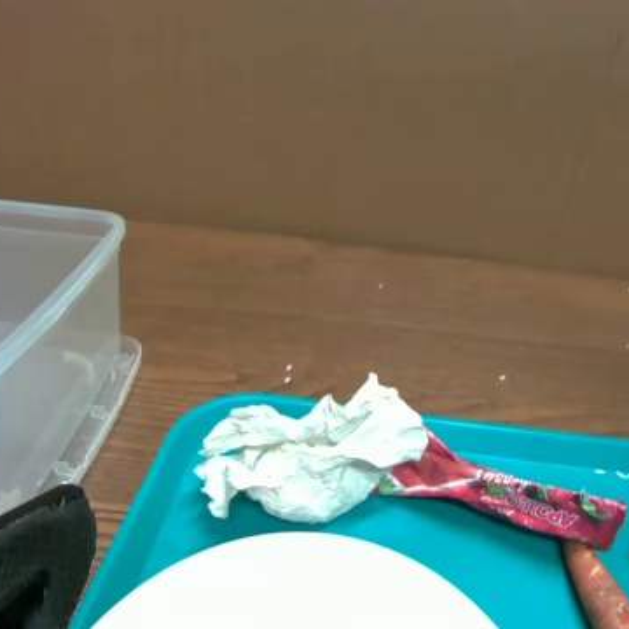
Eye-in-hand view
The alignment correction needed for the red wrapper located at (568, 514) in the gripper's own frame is 101 millimeters right and 142 millimeters down.
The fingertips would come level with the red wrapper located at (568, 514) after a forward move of 140 millimeters.
